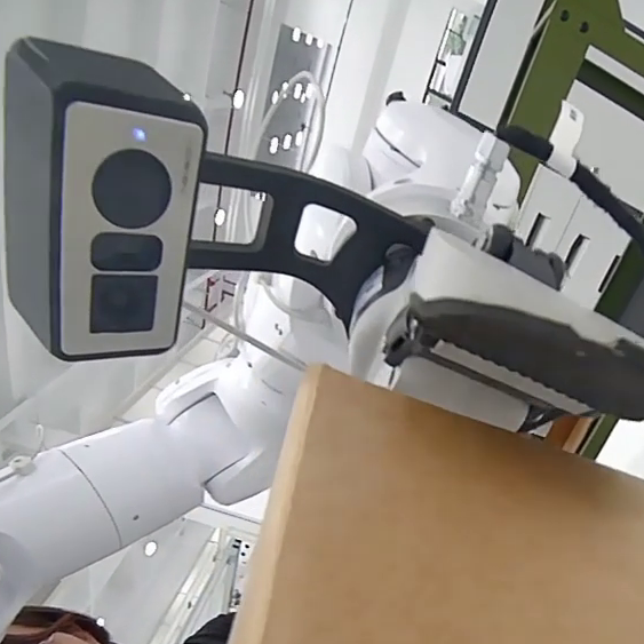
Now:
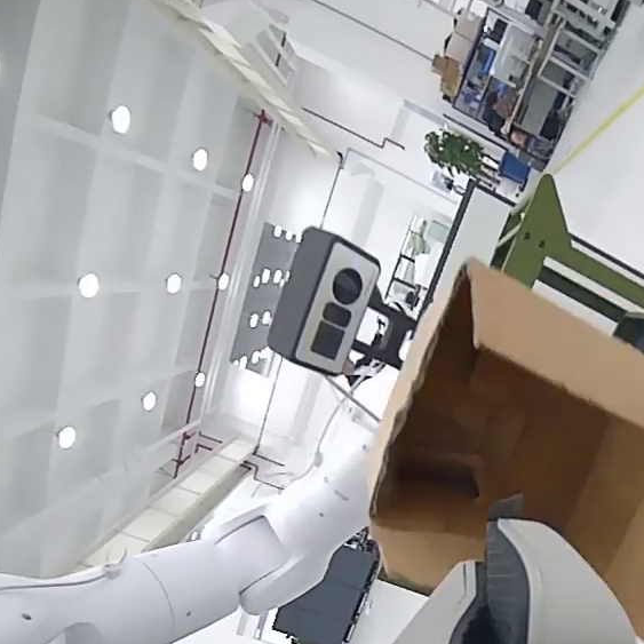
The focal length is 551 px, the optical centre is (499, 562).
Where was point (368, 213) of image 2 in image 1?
[399, 10]
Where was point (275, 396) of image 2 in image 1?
hidden
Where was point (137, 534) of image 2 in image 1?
[173, 390]
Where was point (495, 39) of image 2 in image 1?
out of view
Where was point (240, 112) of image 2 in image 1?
out of view
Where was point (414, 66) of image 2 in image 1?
out of view
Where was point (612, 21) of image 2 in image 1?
out of view
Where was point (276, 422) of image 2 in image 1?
hidden
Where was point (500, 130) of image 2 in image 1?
out of view
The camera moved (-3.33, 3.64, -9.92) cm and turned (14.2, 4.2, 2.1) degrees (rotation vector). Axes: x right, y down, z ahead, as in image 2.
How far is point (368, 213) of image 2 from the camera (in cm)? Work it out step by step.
Match in image 1: (399, 10)
Lens distortion: too large to triangulate
Estimated depth: about 570.6 cm
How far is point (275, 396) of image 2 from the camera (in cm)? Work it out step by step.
Match in image 1: hidden, so can't triangulate
Estimated depth: about 600.4 cm
